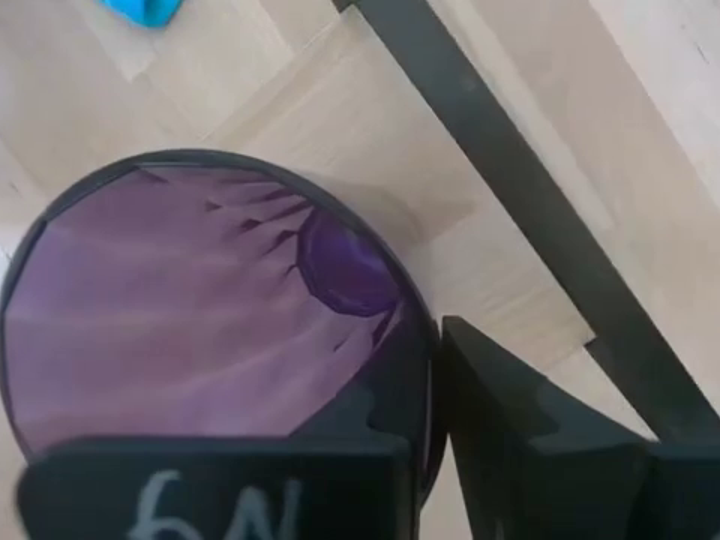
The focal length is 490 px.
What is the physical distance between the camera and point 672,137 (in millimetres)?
247

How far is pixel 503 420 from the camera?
0.066 meters

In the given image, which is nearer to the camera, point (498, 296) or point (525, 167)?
point (525, 167)

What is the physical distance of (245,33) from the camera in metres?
0.284

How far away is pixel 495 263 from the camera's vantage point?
0.773 ft

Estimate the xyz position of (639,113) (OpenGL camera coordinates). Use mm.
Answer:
(147, 82, -249)

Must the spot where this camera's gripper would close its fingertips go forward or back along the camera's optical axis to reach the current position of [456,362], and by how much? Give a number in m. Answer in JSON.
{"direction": "back", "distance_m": 0.021}

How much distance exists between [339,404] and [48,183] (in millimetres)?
332

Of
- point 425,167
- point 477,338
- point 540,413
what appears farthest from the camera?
point 425,167

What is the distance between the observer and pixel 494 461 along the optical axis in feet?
0.228

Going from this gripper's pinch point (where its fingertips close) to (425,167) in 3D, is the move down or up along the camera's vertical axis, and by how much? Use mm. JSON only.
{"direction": "up", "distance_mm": 68}

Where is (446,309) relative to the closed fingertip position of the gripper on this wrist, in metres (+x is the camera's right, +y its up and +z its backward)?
(0.027, -0.001, -0.136)

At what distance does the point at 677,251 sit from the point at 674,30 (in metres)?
0.113

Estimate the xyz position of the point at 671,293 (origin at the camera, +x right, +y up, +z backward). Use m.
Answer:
(0.172, -0.013, -0.260)

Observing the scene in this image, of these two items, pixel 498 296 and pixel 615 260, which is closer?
pixel 498 296

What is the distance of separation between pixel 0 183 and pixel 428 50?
34.2 cm

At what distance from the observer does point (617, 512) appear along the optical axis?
0.132ft

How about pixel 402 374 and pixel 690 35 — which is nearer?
pixel 402 374

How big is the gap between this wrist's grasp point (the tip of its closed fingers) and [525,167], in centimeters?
4.5

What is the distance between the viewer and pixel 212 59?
0.952 ft

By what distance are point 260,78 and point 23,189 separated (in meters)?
0.178

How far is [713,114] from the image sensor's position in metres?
0.241

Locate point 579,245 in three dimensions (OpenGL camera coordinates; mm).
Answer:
(47, 5, -103)

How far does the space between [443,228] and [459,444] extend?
161 millimetres

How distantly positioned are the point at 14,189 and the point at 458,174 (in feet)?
0.954

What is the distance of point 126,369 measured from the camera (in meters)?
0.133

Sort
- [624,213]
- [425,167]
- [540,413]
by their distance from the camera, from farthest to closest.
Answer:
[624,213], [425,167], [540,413]
